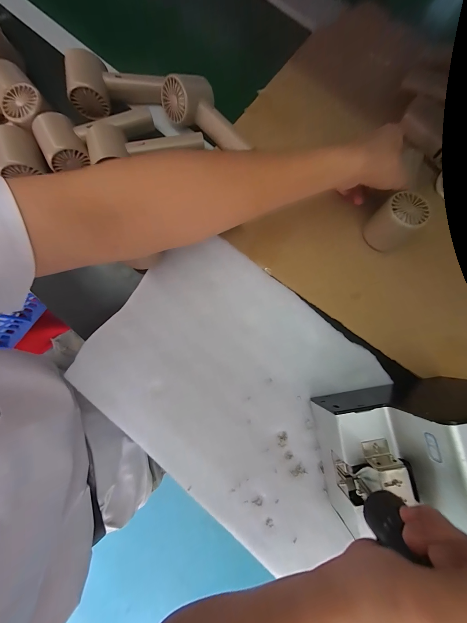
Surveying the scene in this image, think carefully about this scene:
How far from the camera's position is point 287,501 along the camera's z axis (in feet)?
0.966

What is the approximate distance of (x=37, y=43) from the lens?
39.4 centimetres

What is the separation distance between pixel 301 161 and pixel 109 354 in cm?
31.3

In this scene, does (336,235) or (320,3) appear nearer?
(336,235)

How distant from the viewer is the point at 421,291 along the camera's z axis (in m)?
0.342

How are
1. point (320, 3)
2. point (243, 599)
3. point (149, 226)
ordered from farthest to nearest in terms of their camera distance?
point (320, 3), point (243, 599), point (149, 226)

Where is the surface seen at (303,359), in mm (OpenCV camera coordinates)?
(93, 64, 320)

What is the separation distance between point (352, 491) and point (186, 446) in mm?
189

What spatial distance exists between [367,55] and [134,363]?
0.621 m

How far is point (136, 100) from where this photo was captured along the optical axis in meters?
0.371

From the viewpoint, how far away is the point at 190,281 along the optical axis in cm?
33.2

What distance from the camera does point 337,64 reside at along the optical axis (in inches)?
16.27

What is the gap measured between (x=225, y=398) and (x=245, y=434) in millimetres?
50

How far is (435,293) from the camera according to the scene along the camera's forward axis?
1.117ft

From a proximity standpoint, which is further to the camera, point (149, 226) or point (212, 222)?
point (212, 222)

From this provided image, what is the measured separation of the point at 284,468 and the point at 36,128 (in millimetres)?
553

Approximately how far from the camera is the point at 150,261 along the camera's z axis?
0.326m

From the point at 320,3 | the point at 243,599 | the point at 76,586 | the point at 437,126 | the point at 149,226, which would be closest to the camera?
the point at 149,226

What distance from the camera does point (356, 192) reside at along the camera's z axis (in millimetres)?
346

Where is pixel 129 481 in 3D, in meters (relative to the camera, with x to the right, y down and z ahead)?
(-0.171, 0.280, 0.393)

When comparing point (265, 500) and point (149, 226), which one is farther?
point (265, 500)

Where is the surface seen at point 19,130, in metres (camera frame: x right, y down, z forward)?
(-0.286, -0.243, 0.320)

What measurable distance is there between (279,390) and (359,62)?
0.563 meters
